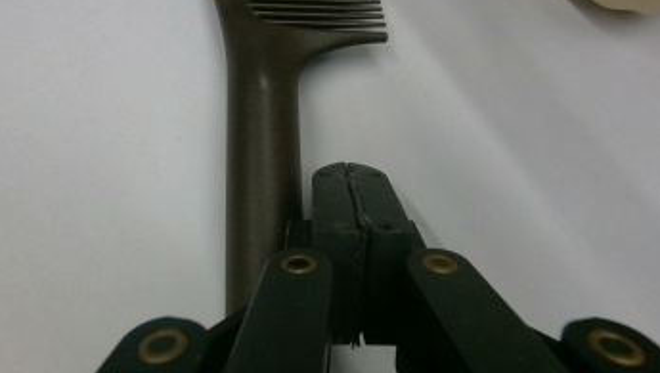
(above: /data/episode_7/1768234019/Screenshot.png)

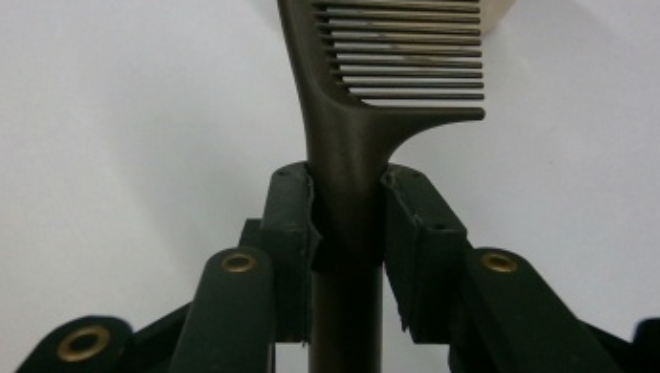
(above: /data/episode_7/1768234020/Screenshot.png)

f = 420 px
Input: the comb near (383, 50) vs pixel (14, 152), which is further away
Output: Pixel (14, 152).
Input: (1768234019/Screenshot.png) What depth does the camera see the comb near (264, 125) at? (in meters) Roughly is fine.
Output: Around 0.10 m.
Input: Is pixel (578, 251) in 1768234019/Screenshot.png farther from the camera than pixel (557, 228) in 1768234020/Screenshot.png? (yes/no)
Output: No.
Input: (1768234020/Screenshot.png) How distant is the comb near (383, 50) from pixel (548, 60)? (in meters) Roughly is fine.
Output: Around 0.21 m.
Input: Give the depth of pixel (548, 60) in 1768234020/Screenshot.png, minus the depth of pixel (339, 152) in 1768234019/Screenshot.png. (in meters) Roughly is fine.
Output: 0.14 m.
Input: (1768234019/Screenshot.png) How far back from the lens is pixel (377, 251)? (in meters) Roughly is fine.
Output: Around 0.07 m.
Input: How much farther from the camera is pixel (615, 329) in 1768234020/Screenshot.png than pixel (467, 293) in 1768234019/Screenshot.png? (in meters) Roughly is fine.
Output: 0.13 m.
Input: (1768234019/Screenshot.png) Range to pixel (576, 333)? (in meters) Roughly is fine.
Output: Around 0.06 m.
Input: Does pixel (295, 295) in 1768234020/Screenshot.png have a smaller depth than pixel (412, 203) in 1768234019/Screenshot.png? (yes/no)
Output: Yes.
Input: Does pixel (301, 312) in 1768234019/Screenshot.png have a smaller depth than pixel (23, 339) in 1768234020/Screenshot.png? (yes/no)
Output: Yes.
